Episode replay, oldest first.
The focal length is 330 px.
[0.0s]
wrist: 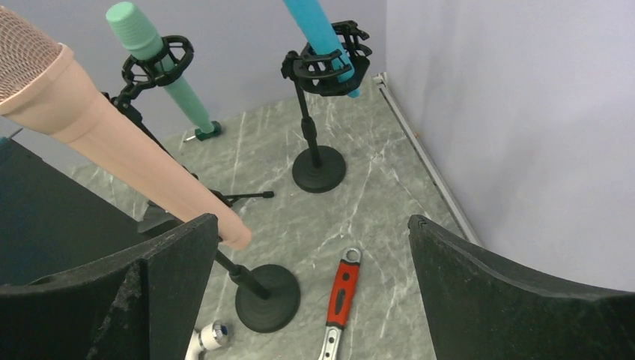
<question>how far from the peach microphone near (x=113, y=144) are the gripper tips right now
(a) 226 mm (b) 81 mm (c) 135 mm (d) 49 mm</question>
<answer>(c) 135 mm</answer>
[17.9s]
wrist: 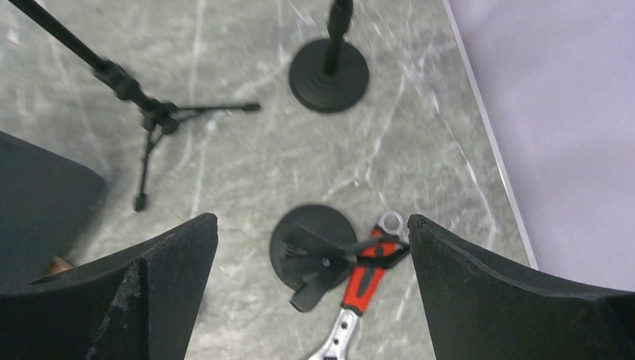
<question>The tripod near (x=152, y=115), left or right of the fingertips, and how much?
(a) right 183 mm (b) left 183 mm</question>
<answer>(b) left 183 mm</answer>
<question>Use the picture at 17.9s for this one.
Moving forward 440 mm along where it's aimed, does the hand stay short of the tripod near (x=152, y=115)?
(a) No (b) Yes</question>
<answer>(a) No</answer>
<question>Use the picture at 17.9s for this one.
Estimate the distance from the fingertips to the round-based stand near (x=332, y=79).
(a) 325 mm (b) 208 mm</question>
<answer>(a) 325 mm</answer>
